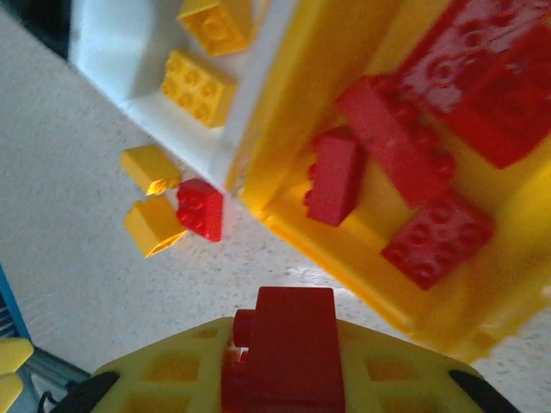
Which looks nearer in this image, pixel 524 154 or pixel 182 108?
pixel 524 154

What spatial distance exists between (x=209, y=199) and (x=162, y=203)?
0.07 metres

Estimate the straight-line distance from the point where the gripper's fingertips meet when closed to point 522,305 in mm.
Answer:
78

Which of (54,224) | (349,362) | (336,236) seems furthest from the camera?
(54,224)

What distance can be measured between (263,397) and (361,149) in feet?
0.44

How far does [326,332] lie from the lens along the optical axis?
0.08m

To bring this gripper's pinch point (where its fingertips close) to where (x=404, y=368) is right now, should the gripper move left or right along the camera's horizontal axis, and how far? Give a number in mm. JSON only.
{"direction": "right", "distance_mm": 25}

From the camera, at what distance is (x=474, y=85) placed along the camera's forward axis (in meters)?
0.14

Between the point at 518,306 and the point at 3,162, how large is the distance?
23.34 inches

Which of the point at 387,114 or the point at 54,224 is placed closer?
the point at 387,114

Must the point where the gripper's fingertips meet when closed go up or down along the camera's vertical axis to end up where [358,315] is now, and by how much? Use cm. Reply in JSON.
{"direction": "down", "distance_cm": 3.9}

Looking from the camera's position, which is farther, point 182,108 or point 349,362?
point 182,108

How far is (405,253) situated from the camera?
0.18 m

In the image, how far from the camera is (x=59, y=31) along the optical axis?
0.807 feet

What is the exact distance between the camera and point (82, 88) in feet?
1.05

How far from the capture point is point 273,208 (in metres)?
0.19

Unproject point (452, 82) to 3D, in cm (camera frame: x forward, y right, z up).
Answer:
(14.4, 7.6, 5.5)

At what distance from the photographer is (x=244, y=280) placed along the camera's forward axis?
28.3 centimetres

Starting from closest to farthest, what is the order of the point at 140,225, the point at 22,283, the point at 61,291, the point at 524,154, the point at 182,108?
the point at 524,154, the point at 182,108, the point at 140,225, the point at 61,291, the point at 22,283

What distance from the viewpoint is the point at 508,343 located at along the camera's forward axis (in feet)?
0.61

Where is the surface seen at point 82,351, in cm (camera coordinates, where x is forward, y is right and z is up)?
(52.7, -30.7, -22.4)

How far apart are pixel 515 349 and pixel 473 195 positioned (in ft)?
0.30

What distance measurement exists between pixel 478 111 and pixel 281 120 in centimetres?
7.8

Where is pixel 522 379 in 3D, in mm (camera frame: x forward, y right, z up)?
(189, 139, -96)

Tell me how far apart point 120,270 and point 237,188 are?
0.970 feet

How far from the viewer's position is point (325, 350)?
72mm

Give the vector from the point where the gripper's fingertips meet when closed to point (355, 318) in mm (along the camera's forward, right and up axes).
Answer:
(144, 54, -42)
